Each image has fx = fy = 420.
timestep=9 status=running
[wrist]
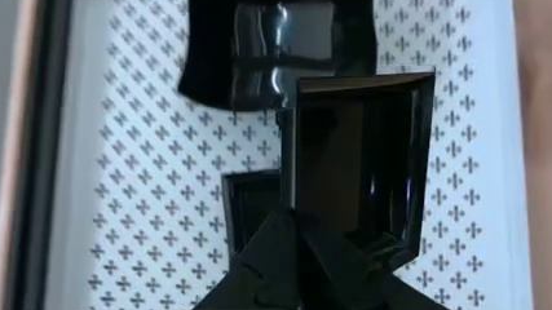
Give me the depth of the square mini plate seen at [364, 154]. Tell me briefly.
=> 14.1 centimeters from the camera.
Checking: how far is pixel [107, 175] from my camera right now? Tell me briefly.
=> That's 22.5 centimeters.
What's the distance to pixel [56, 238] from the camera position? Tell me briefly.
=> 21.7 centimeters.
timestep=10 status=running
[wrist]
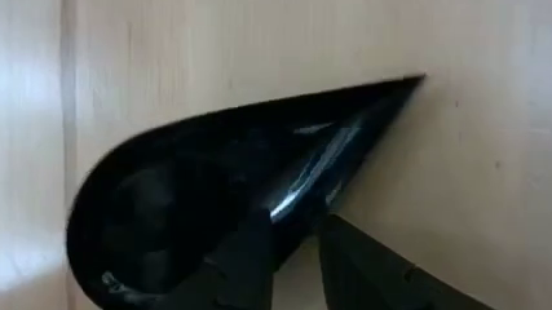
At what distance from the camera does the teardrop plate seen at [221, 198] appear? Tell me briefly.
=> Its depth is about 9.8 centimeters.
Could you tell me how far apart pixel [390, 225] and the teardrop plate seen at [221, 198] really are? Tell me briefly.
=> approx 3.9 centimeters
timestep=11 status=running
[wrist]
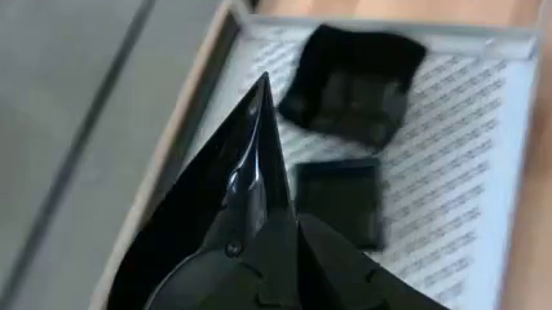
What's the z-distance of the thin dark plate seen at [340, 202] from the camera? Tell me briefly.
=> The depth is 28.6 centimeters.
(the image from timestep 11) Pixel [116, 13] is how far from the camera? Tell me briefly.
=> It's 192.1 centimeters away.
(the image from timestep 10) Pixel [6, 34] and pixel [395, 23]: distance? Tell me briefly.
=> ~12.6 centimeters
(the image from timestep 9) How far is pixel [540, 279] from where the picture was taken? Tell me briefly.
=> Depth: 20.4 centimeters.
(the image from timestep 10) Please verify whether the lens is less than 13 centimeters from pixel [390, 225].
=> yes
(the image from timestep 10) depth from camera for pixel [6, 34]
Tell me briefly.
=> Pixel [6, 34] sits about 13.7 centimeters away.
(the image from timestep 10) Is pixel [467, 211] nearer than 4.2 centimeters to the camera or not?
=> no
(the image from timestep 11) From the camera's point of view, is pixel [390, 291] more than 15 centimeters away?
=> no
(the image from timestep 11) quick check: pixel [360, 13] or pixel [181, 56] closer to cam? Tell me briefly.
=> Should be pixel [360, 13].
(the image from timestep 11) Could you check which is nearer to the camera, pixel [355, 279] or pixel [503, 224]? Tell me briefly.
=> Pixel [355, 279] is nearer the lens.
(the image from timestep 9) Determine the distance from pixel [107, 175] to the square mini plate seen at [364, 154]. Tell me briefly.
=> My estimate is 14.8 centimeters.
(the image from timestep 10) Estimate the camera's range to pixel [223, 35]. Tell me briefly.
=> Looks like 11.0 centimeters.
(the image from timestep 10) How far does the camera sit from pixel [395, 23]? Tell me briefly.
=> The camera is 9.5 centimeters from pixel [395, 23].
